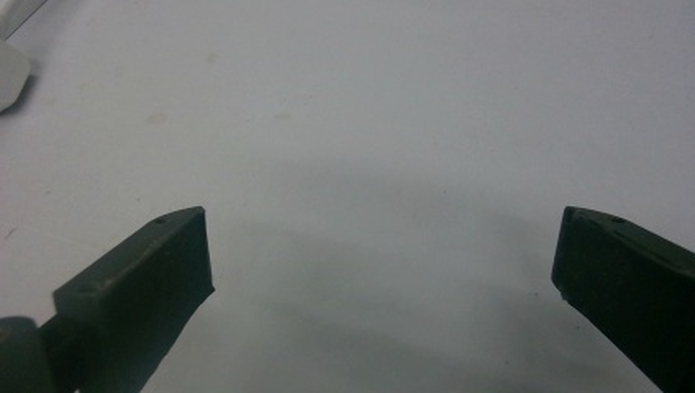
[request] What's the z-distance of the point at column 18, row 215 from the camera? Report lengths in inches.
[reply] 5.5
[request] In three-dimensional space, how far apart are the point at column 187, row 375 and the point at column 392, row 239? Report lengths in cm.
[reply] 7.7
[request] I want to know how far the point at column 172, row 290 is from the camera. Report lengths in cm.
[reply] 7.4
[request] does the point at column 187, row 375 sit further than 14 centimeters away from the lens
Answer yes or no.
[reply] No.
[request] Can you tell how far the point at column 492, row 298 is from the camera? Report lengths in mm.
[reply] 112
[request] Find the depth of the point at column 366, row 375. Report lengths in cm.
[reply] 10.3
